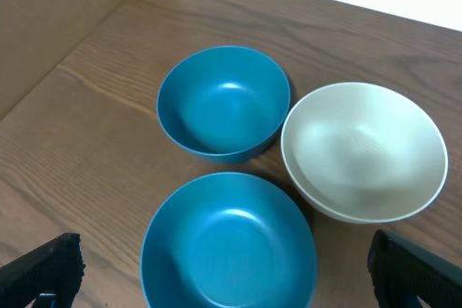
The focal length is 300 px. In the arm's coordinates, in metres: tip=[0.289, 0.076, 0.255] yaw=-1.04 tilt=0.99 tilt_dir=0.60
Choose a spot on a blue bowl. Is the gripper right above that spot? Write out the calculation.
Blue bowl: pixel (228, 252)
Going straight down, the gripper lands at: (241, 296)
Error right in the picture ≈ -0.013 m
Error up in the picture ≈ 0.045 m
Picture right, in the arm's axes = (cos(yaw), sin(yaw)) = (cos(-1.04), sin(-1.04)) = (0.506, -0.862)
Picture up, in the arm's axes = (-sin(yaw), cos(yaw)) = (0.862, 0.506)
Move = error right × picture right + error up × picture up = -0.013 × (0.506, -0.862) + 0.045 × (0.862, 0.506) = (0.032, 0.034) m
Goal = tip + move = (0.289, 0.076) + (0.032, 0.034) = (0.321, 0.110) m
Distance to move = √(0.032² + 0.034²) = 0.047 m
Lined up (within 0.02 m)? 0.047 ≥ 0.02, so no
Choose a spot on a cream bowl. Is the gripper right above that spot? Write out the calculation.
Cream bowl: pixel (364, 150)
Going straight down, the gripper lands at: (241, 296)
Error right in the picture ≈ 0.163 m
Error up in the picture ≈ 0.167 m
Picture right, in the arm's axes = (cos(yaw), sin(yaw)) = (cos(-1.04), sin(-1.04)) = (0.506, -0.862)
Picture up, in the arm's axes = (-sin(yaw), cos(yaw)) = (0.862, 0.506)
Move = error right × picture right + error up × picture up = 0.163 × (0.506, -0.862) + 0.167 × (0.862, 0.506) = (0.226, -0.056) m
Goal = tip + move = (0.289, 0.076) + (0.226, -0.056) = (0.515, 0.020) m
Distance to move = √(0.226² + (-0.056)²) = 0.233 m
Lined up (within 0.02 m)? 0.233 ≥ 0.02, so no
